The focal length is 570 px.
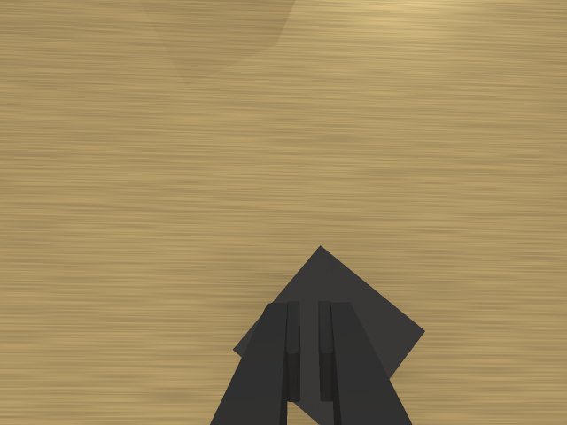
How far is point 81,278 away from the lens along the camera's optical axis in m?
0.204

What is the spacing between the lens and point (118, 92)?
0.222m

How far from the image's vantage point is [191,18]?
0.231 m

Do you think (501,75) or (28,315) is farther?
(501,75)

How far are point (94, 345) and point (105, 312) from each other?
1.1 cm

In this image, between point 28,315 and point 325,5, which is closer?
point 28,315

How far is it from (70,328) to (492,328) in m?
0.148

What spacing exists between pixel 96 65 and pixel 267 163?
78 millimetres

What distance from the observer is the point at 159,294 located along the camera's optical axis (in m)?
0.203

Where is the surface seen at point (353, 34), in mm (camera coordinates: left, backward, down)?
(-28, -230, -72)

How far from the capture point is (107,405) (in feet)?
0.634

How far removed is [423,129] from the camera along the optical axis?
0.221 m

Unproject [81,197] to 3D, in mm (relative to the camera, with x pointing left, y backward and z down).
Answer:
(74, -211, -6)

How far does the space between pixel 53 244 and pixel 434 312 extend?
13.8 centimetres

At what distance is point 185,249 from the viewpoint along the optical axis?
20.7cm

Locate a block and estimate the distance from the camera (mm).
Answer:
[369,308], 164 mm

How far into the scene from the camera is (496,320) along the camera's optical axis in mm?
202
